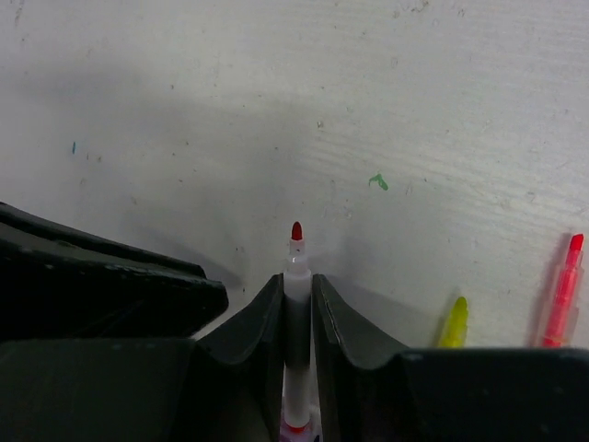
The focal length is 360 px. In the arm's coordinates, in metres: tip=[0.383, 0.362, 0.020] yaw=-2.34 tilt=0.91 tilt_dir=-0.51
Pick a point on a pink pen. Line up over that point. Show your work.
Pink pen: pixel (561, 310)
Going straight down, the gripper lands at: (301, 268)
Gap right in the picture ~ 0.095 m
Gap up in the picture ~ -0.010 m
Picture right, in the arm's axes = (cos(yaw), sin(yaw)) = (cos(-2.34), sin(-2.34)) = (-0.696, -0.718)
Picture up, in the arm's axes = (-sin(yaw), cos(yaw)) = (0.718, -0.696)
Move = gap right * picture right + gap up * picture up = 0.095 * (-0.696, -0.718) + (-0.010) * (0.718, -0.696) = (-0.073, -0.061) m
New position = tip + move = (0.383, 0.362) + (-0.073, -0.061) = (0.310, 0.301) m
Length of the move = sqrt((-0.073)**2 + (-0.061)**2) = 0.095 m
Lined up already (within 0.02 m)? 0.095 >= 0.02, so no
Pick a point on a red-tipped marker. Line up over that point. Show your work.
Red-tipped marker: pixel (295, 226)
Going straight down, the gripper lands at: (301, 268)
Gap right in the picture ~ 0.002 m
Gap up in the picture ~ 0.018 m
Picture right, in the arm's axes = (cos(yaw), sin(yaw)) = (cos(-2.34), sin(-2.34)) = (-0.696, -0.718)
Picture up, in the arm's axes = (-sin(yaw), cos(yaw)) = (0.718, -0.696)
Move = gap right * picture right + gap up * picture up = 0.002 * (-0.696, -0.718) + 0.018 * (0.718, -0.696) = (0.012, -0.014) m
New position = tip + move = (0.383, 0.362) + (0.012, -0.014) = (0.395, 0.348) m
Length of the move = sqrt(0.012**2 + (-0.014)**2) = 0.018 m
Lined up already (within 0.02 m)? 0.018 < 0.02, so yes
